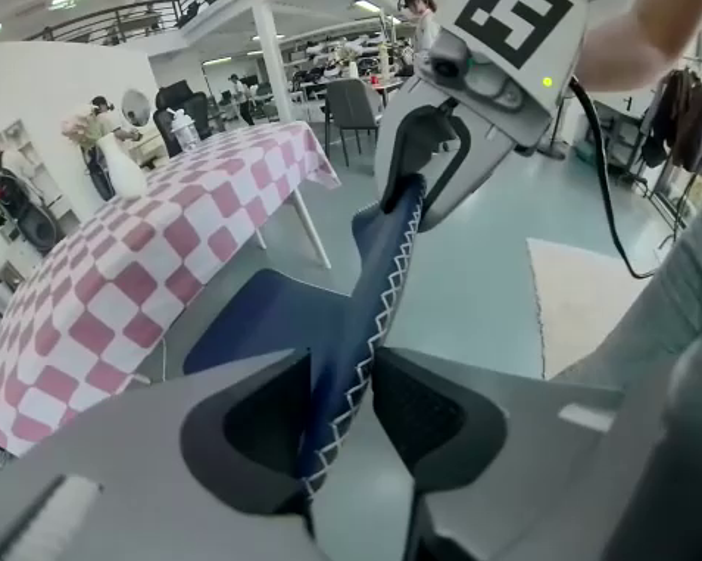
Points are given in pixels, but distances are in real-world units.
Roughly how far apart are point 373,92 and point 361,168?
719 millimetres

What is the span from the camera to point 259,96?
3.779 meters

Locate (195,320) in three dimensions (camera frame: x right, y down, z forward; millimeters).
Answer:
(-866, 249, 1096)

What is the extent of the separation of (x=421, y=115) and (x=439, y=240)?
119.8 centimetres

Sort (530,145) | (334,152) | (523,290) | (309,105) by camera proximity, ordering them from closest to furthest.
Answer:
(530,145)
(523,290)
(334,152)
(309,105)

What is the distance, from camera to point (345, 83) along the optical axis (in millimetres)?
1229

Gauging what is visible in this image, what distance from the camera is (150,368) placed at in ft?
2.993

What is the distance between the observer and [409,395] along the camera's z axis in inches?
2.96

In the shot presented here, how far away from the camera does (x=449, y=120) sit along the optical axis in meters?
0.133

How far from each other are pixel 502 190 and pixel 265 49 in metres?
4.304

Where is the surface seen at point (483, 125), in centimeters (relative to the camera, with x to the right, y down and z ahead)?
(9.3, -10.2, 11.6)

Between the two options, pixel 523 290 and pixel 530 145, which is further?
pixel 523 290

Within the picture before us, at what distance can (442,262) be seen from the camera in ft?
3.746

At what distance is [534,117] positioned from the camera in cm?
9.5

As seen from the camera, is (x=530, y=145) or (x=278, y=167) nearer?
(x=530, y=145)

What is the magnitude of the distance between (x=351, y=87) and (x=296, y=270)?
1380 millimetres

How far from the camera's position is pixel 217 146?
629 mm
